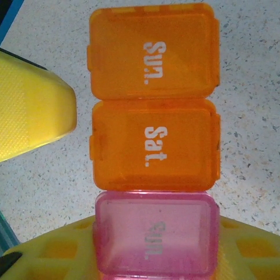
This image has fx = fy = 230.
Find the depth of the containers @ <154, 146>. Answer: 7 centimeters.
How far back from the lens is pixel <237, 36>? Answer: 22 centimeters.
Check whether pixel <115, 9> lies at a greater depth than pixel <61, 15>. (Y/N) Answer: N.
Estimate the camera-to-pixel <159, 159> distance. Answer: 7 centimeters.
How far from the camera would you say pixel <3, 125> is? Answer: 8 centimeters.
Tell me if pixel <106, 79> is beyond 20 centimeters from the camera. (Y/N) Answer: N.
